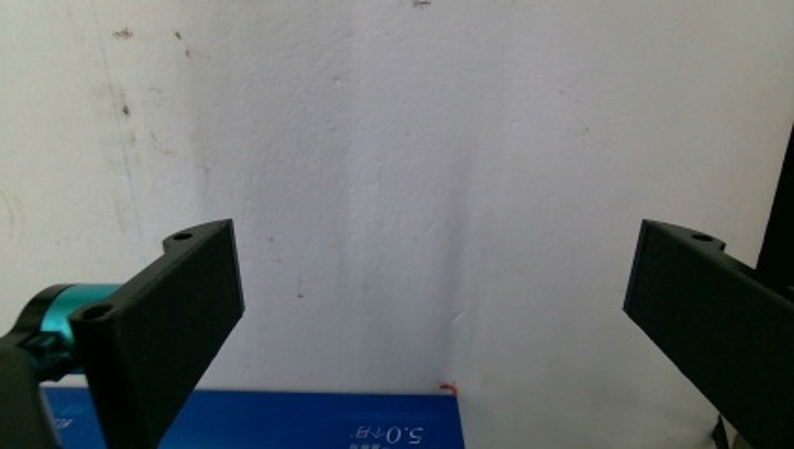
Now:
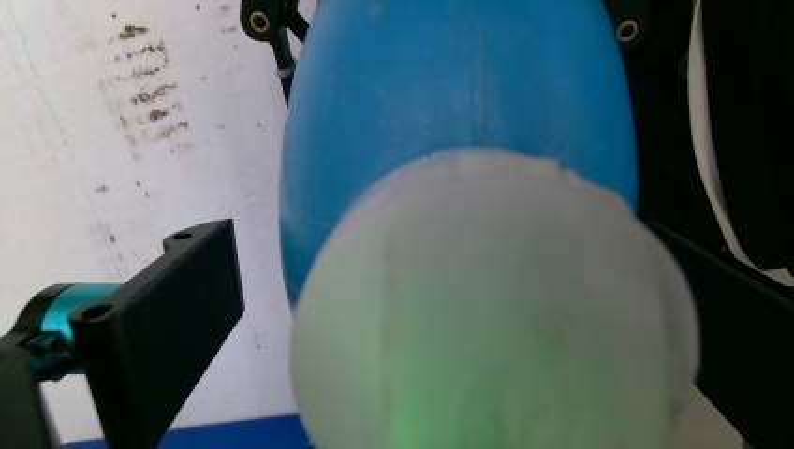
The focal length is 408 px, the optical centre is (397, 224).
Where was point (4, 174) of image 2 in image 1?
out of view
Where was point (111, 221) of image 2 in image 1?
[128, 85]
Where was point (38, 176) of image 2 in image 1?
out of view
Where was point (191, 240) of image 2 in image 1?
on the gripper
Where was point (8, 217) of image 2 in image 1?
out of view
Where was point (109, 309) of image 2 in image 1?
on the gripper
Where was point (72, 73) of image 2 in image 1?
out of view
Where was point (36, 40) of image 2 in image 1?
out of view
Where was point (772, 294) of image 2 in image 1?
on the gripper
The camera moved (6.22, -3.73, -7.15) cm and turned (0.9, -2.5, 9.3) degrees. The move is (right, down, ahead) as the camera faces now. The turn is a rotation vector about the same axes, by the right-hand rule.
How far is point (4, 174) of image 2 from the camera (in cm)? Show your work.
Match in image 1: out of view, so can't triangulate
Estimated depth ≈ 24.8 cm
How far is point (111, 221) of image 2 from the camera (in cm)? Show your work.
Match in image 1: (128, 85)
Lens distortion: small
Corrected for the turn = (128, 85) rotated by (-0.9, 2.5, -9.3) degrees = (136, 138)
Shift in y = 138 − 221 = -83 px
Pixels from centre = 138 − 224 = -86 px
Depth = (focal length × move down − pixels from centre × move ahead) ÷ shift = (408 × (-3.73) − (-86) × (-7.15)) ÷ (-83) = (-1521.84 − 614.9) ÷ (-83) = -2136.74 ÷ (-83) = 25.7 cm
